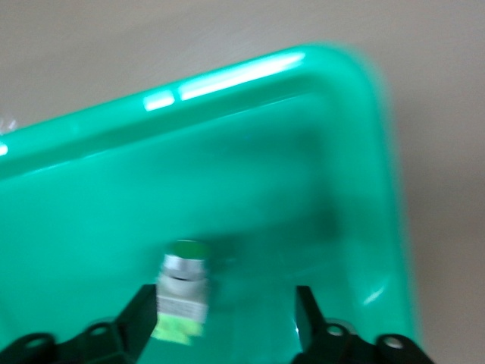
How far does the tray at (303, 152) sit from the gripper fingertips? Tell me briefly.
Close to 9.8 centimeters.

